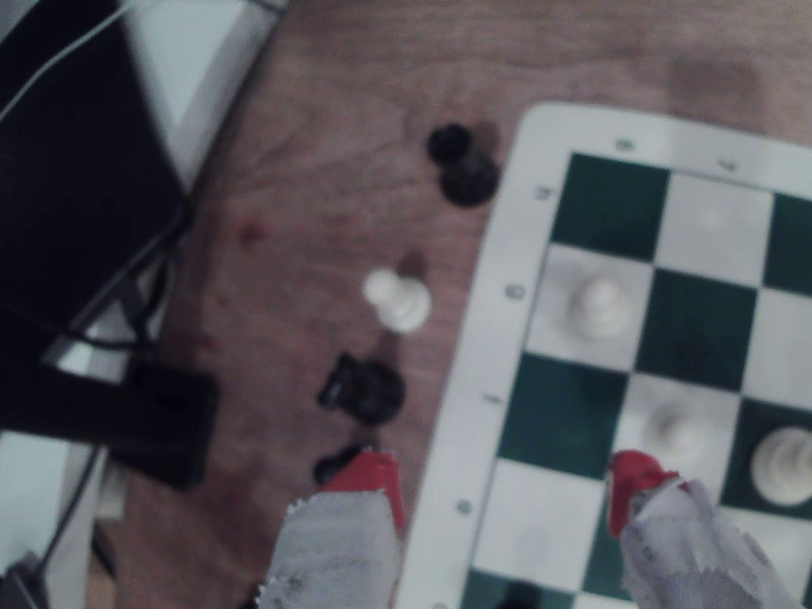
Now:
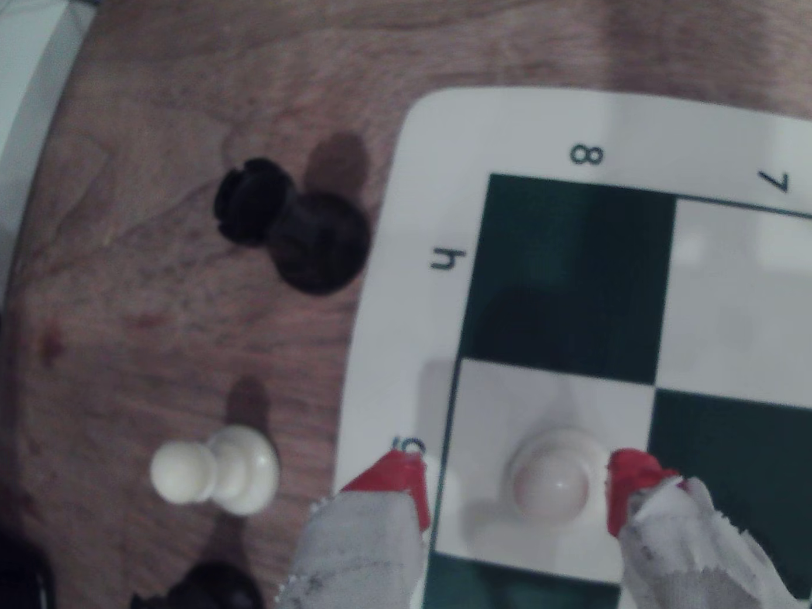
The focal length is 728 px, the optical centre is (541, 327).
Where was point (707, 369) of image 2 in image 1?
[683, 259]
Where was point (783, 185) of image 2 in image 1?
[731, 168]
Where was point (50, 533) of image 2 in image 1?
[225, 362]
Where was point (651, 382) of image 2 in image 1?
[652, 263]
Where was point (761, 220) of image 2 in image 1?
[715, 186]
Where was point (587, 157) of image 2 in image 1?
[624, 147]
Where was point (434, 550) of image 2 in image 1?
[524, 350]
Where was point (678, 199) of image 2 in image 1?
[671, 172]
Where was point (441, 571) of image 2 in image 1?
[526, 363]
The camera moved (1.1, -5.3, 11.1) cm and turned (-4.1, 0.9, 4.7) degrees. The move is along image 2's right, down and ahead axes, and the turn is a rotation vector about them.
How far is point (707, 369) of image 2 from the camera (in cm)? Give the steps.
In image 1: (683, 259)
Lens distortion: small
With the camera's turn undone = (683, 259) rotated by (4.1, -0.9, -4.7) degrees = (664, 195)
Parallax in y = 195 − 369 = -174 px
Pixels from centre = 195 − 327 = -132 px
Depth = (focal length × move down − pixels from centre × move ahead) / parallax = (728 × (-5.3) − (-132) × 11.1) / (-174) = (-3858.4 − (-1465.2)) / (-174) = -2393.2 / (-174) = 13.8 cm
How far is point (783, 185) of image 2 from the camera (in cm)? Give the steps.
In image 1: (731, 168)
Lens distortion: too large to triangulate
Estimated depth ≈ 13.6 cm
